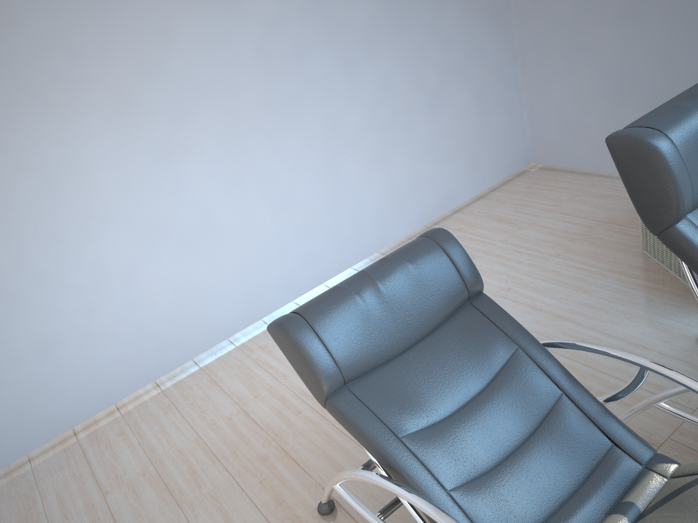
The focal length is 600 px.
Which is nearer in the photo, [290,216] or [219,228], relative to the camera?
[219,228]

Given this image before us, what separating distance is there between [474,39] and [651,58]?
118 centimetres

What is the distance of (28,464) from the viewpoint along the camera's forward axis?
3205 mm

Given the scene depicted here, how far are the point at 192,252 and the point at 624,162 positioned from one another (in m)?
2.44

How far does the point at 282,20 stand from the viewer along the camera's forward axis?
347 cm

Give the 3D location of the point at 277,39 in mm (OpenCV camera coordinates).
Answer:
(-414, -1281, 3481)

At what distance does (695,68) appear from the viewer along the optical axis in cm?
363

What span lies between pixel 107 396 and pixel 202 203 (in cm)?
121

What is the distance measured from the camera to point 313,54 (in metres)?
3.64

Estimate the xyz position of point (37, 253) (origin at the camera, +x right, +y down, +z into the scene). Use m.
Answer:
(-1.56, -0.04, 3.02)

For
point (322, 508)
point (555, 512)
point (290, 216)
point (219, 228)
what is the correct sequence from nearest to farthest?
point (555, 512), point (322, 508), point (219, 228), point (290, 216)

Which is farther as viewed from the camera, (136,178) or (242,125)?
(242,125)

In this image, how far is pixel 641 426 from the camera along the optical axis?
2.38 meters

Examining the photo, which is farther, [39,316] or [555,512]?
[39,316]

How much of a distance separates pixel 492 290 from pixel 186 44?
2.17 m

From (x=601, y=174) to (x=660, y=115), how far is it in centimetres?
288

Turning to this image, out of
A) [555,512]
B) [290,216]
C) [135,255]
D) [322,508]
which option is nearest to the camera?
[555,512]

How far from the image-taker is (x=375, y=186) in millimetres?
4132

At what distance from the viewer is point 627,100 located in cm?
407

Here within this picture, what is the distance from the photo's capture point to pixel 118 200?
3183mm

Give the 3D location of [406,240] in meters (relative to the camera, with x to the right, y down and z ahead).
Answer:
(0.42, -0.15, 4.41)

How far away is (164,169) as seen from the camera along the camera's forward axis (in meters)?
3.29

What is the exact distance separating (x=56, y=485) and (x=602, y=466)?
2.55m
